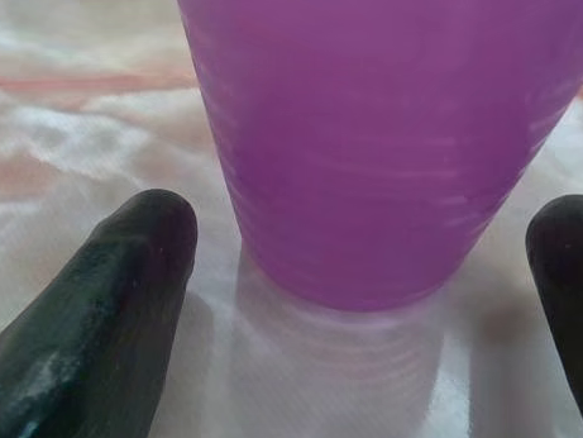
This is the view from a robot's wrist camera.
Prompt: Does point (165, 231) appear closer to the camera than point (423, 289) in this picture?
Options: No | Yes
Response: Yes

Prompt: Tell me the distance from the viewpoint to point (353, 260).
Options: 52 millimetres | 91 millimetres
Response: 91 millimetres

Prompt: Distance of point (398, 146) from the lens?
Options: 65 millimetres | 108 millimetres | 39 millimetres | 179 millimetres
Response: 65 millimetres

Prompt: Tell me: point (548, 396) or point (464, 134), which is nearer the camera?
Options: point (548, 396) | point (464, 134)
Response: point (464, 134)

